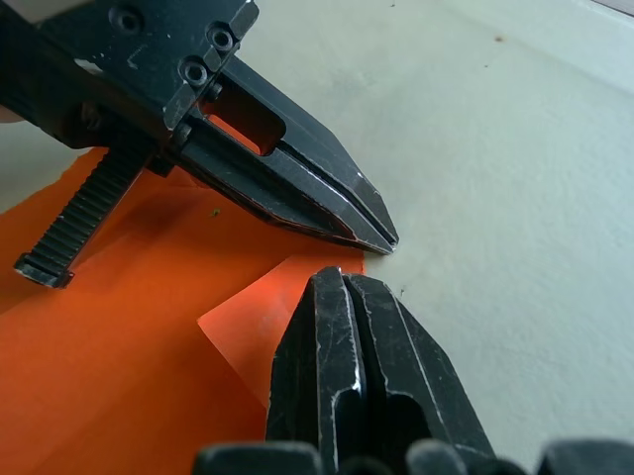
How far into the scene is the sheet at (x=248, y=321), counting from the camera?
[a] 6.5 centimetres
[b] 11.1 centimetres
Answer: b
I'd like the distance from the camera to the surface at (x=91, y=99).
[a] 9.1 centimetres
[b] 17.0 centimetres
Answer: a
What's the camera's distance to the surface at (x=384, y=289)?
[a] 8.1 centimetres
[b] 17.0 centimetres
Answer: a
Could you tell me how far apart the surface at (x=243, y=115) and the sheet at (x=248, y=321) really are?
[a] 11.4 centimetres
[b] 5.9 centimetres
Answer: b
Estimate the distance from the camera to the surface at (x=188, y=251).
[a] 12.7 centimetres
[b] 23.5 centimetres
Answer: a
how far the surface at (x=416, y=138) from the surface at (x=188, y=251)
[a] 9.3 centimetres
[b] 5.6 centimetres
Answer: a
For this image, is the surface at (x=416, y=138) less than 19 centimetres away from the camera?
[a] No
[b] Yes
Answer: b
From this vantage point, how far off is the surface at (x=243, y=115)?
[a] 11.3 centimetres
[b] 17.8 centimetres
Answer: a
